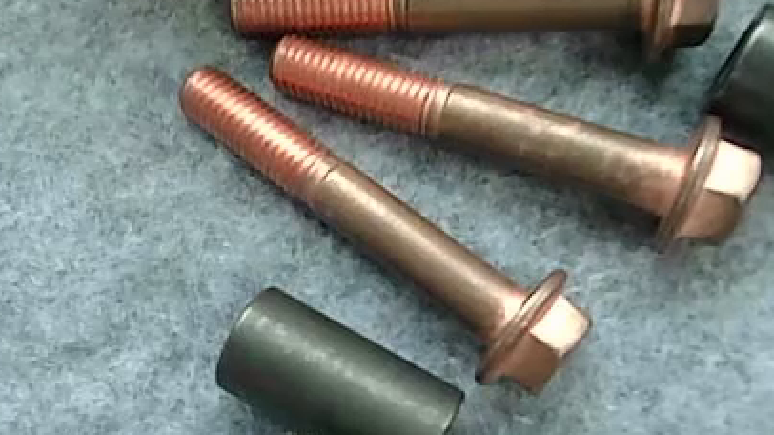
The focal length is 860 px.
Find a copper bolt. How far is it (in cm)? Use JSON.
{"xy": [700, 186], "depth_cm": 11.9}
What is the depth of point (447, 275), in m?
0.129
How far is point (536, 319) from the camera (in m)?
0.119
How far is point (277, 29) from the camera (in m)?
0.141
